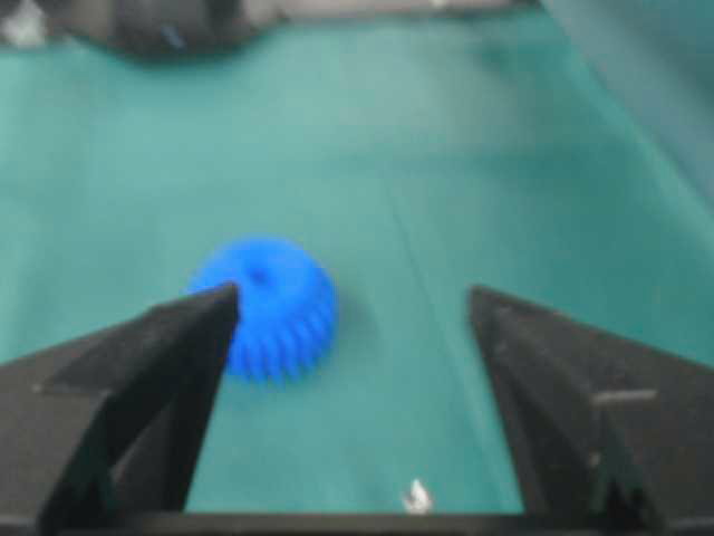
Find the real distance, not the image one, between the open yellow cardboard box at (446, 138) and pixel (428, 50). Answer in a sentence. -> There isn't an open yellow cardboard box in this view.
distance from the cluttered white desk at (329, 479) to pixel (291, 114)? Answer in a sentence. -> I'd need a view that shows the cluttered white desk, and this one doesn't.
Give the pixel coordinates of a gear. -> (269, 305)
